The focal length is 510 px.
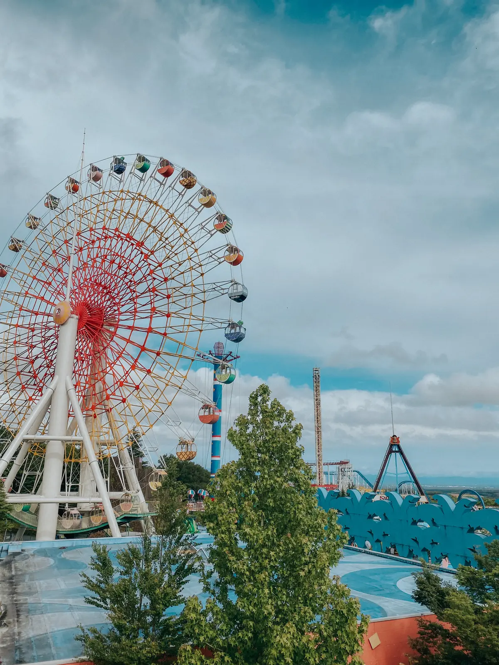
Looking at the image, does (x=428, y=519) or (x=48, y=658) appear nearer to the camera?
(x=48, y=658)

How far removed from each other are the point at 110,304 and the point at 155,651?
2331 centimetres

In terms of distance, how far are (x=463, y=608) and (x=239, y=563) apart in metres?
7.96

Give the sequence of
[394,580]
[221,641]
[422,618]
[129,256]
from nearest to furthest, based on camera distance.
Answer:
[221,641] → [422,618] → [394,580] → [129,256]

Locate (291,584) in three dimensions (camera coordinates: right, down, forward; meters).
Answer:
(0.95, 5.73, 11.49)

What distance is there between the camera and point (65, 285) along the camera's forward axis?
34.3 m

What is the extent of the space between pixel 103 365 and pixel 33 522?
10508 millimetres

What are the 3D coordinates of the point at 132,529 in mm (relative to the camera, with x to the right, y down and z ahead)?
(-8188, 13821, 35500)

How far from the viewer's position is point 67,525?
3072 cm

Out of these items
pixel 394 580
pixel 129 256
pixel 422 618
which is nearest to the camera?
pixel 422 618

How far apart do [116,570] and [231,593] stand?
6194mm

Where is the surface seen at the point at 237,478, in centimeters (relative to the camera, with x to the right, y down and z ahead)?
(-29, 363, 1255)

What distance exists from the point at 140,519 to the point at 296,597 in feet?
78.7

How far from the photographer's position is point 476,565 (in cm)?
2258

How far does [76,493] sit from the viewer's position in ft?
126

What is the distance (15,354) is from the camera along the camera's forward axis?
1364 inches

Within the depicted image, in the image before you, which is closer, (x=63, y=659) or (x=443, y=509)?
(x=63, y=659)

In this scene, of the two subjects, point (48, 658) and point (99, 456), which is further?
point (99, 456)

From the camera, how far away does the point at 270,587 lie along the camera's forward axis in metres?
11.3

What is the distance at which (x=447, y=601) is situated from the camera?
15695 millimetres

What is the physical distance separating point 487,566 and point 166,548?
1126 cm

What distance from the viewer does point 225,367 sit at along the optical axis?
1736 inches

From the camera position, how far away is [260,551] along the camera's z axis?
446 inches
